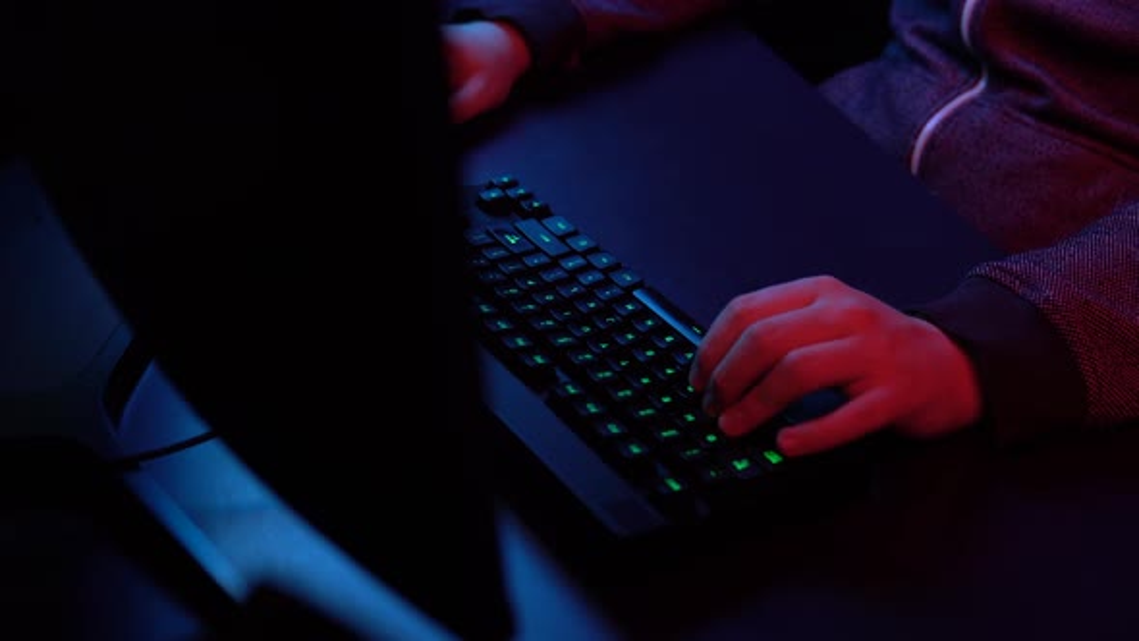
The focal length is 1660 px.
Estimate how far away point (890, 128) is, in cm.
146.5
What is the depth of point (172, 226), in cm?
77.1
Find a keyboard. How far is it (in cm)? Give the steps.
Location: (614, 379)
Edge pixels: (464, 194), (746, 514)
Size in the image = √((746 − 464)² + (514 − 194)²) = 427 px
Actual size ≈ 26.0 cm
Distance from the camera = focal length × actual size / size in the image = 1660 × 26.0 / 427 = 101.1 cm
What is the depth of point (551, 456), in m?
0.959
